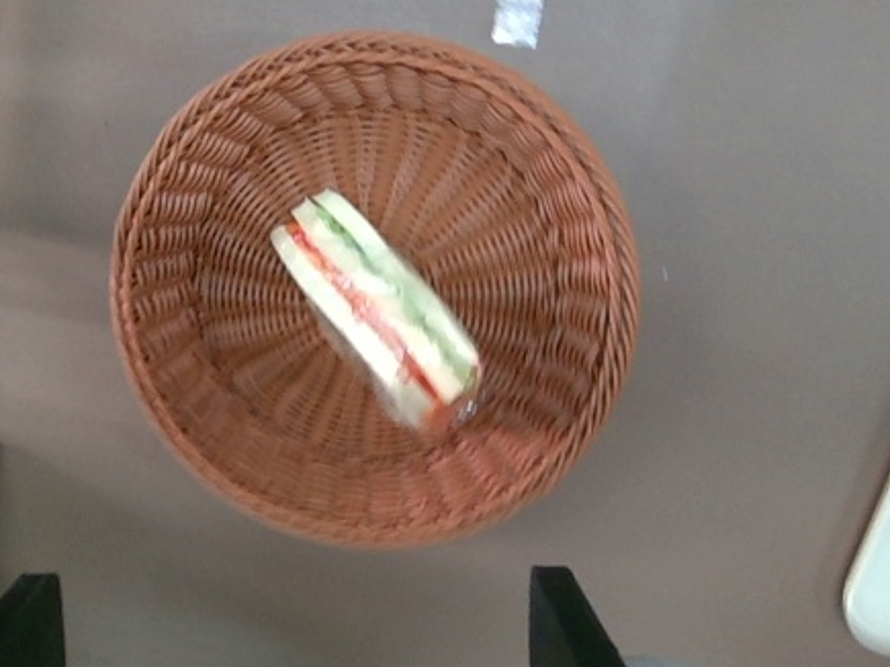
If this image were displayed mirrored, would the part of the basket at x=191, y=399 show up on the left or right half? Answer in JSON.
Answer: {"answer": "right"}
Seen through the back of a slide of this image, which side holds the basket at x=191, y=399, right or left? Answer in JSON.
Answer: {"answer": "right"}
